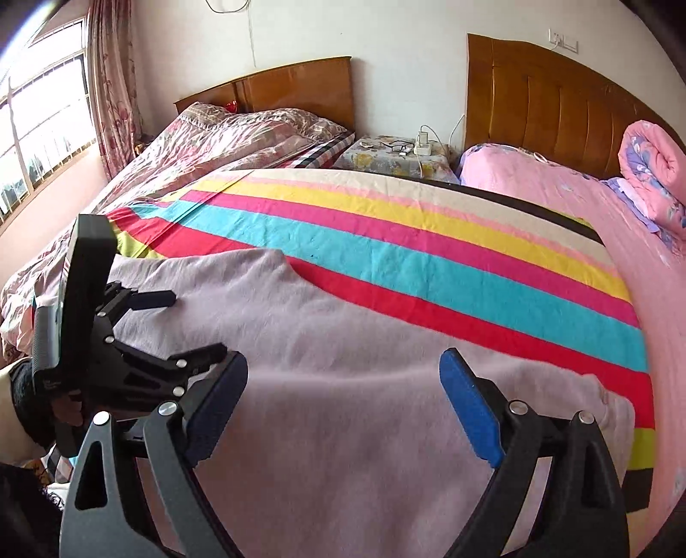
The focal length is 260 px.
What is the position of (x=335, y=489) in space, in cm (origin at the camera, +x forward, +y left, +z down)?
(12.3, 0.6, 12.3)

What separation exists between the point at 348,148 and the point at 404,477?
4.286 feet

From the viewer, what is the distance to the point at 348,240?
29.8cm

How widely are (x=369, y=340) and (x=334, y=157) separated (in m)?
1.14

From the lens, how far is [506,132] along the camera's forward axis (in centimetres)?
92.2

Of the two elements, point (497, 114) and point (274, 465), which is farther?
point (497, 114)

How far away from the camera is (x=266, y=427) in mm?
147

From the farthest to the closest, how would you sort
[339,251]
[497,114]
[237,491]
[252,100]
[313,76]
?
[252,100], [313,76], [497,114], [339,251], [237,491]

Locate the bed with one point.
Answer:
(635, 241)

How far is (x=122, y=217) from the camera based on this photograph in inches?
18.23

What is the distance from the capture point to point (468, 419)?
0.265 feet

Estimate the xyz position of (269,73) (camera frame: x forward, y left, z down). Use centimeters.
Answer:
(117.9, 45.6, -127.9)

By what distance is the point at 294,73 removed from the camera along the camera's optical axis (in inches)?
45.30

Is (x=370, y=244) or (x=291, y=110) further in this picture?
(x=291, y=110)

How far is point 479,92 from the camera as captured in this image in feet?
2.90

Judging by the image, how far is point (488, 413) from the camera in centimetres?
6.9

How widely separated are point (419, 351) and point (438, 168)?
1.03 m

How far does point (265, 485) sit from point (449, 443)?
0.12 metres
